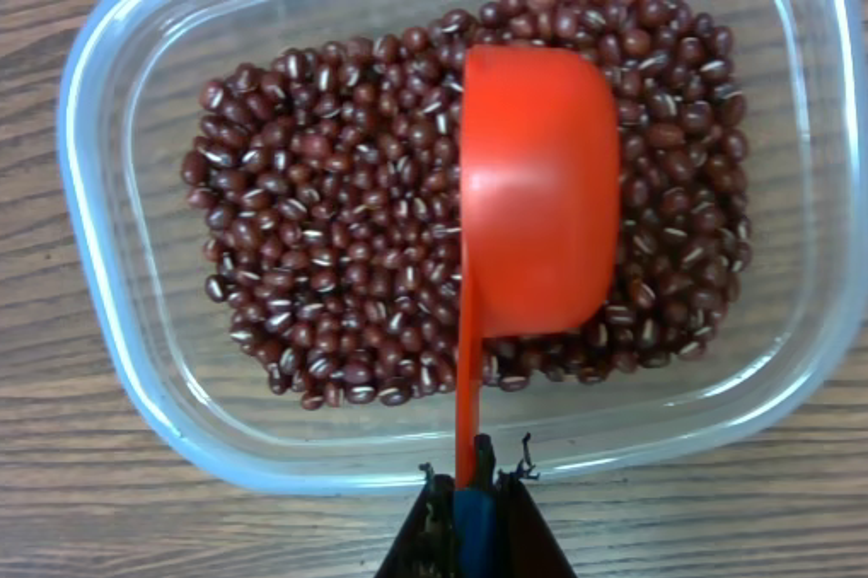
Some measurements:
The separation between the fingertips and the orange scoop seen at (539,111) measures sixty-nine millimetres.
